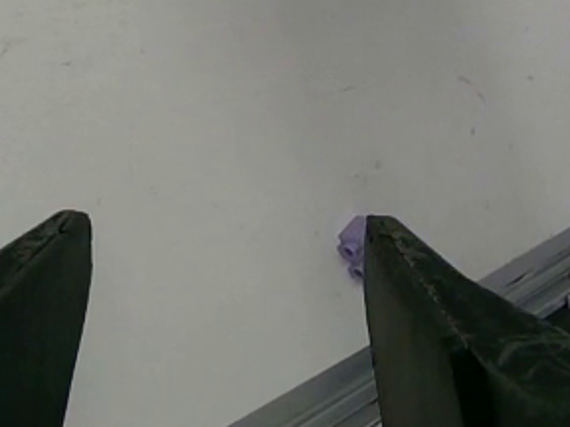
The image puts the point at [503, 384] at a depth of 7.2 cm.
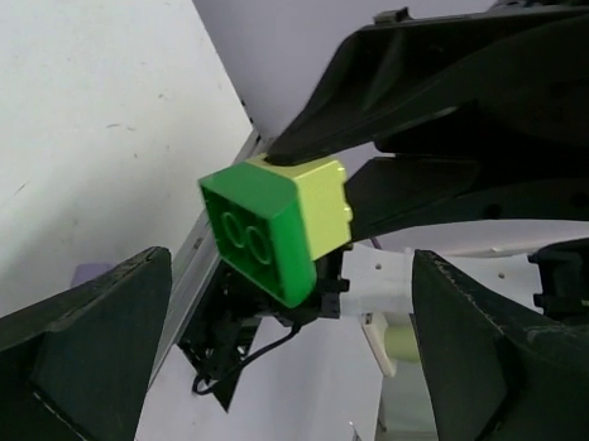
The image puts the point at [53, 338] at a depth of 8.4 cm.
